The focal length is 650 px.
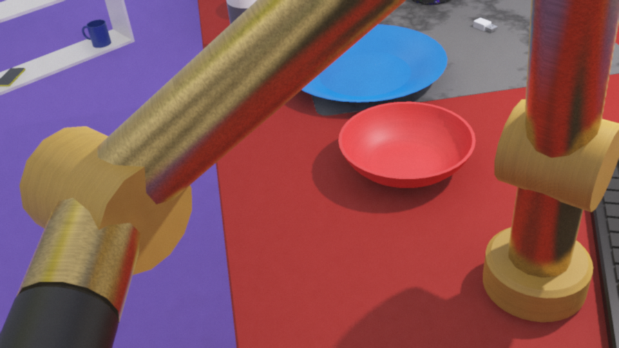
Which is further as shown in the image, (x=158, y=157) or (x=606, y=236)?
(x=606, y=236)

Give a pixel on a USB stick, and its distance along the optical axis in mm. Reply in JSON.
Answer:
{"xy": [484, 25], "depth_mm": 891}

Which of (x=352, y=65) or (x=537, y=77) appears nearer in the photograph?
(x=537, y=77)

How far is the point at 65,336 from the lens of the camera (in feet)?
0.879

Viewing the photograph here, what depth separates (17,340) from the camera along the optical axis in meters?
0.264

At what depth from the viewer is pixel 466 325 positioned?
0.504 m

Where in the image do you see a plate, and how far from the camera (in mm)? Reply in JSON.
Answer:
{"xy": [382, 67], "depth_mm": 830}

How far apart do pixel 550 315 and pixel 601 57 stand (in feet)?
0.705

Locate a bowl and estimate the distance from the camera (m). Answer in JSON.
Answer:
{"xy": [407, 143], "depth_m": 0.695}

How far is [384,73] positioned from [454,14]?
0.203m

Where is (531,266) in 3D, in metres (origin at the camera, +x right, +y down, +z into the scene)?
(0.166, 0.069, 0.488)

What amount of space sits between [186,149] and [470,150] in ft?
1.232

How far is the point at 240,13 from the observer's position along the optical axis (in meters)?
0.798

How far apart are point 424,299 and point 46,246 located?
0.320 metres

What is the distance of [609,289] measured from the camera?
504 mm

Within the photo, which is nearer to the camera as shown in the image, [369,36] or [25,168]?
[25,168]

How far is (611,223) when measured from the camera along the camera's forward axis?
55.7 cm

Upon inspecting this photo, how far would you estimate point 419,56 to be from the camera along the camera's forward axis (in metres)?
0.832

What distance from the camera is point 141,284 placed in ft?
5.483

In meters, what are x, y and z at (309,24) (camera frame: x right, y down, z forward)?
(0.000, -0.067, 0.293)
